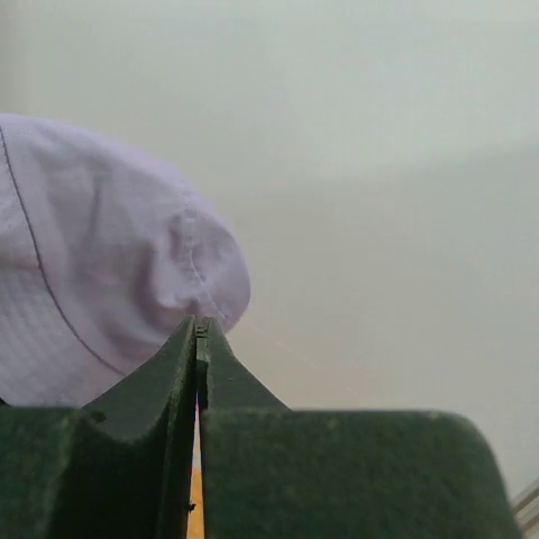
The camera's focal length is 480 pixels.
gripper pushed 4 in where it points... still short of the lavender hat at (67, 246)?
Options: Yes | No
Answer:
No
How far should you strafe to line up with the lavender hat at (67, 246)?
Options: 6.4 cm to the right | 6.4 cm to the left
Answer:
6.4 cm to the left
